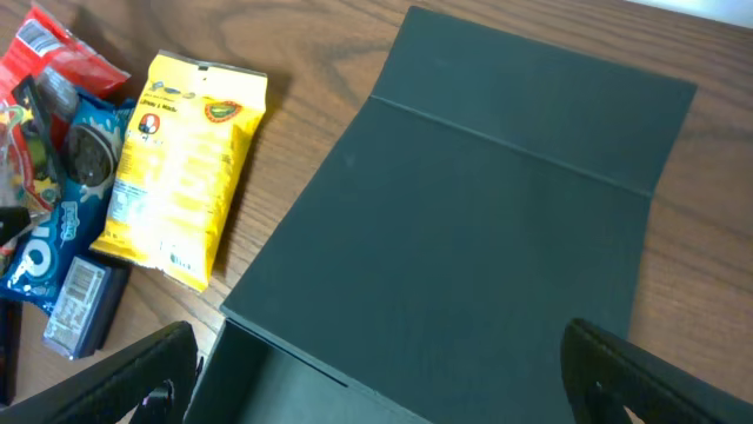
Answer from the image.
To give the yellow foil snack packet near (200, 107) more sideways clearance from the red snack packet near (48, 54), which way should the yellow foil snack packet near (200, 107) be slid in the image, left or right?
Right.

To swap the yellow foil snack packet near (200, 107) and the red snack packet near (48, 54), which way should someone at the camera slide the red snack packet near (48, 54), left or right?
Right.

